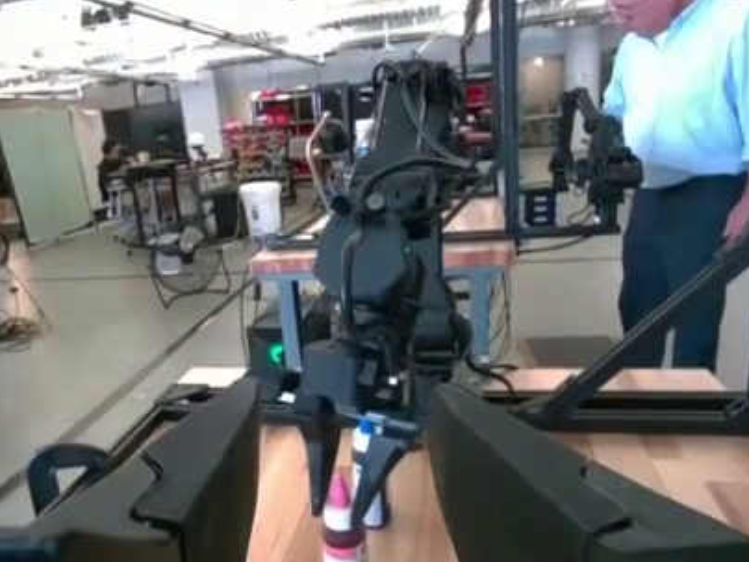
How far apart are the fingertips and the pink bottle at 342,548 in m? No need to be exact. 0.39 metres.
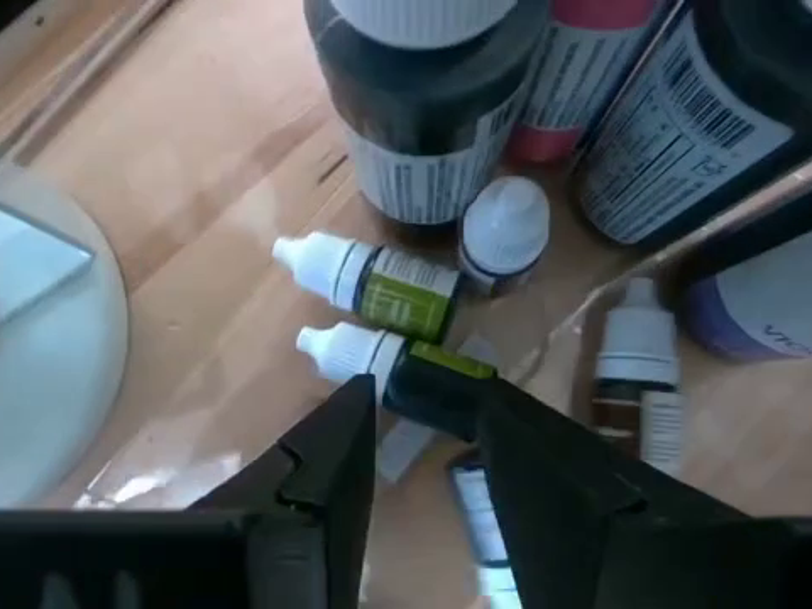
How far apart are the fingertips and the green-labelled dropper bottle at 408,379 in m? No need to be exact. 0.02 metres.
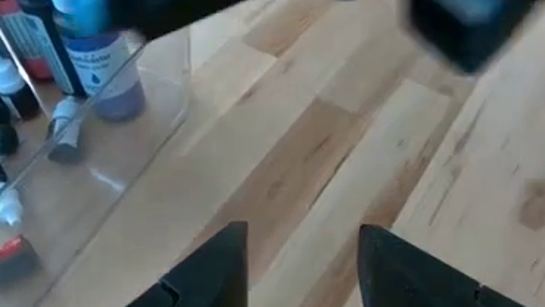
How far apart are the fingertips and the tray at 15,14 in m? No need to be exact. 0.27 metres.
